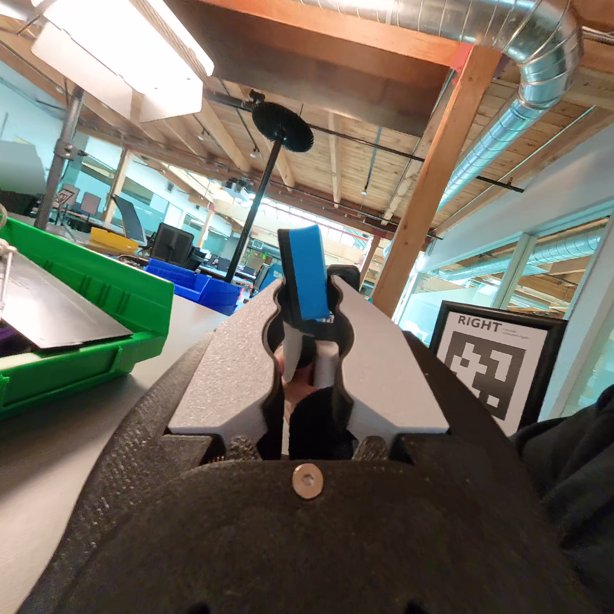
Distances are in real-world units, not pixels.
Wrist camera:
Q: What is the distance between pixel (538, 199) and pixel (277, 49), measured point to point?
A: The distance is about 2.9 m.
Q: Depth check: is pixel (542, 524) in front of pixel (277, 49) from the camera's point of view? (Y/N)
A: Y
Q: Which lies at the greater depth: pixel (558, 412) or pixel (242, 343)?
A: Pixel (558, 412) lies farther out.
Q: Give me the depth of pixel (538, 199).
A: About 2.7 m from the camera.
Q: how far away is pixel (604, 40) from pixel (558, 412)
A: 2.2 m
Q: Work out how far pixel (604, 40) is from the camera's viewpoint.
A: I'd say 1.5 m.
Q: Please report the distance between the lens and pixel (505, 381).
A: The camera is 0.5 m from pixel (505, 381).
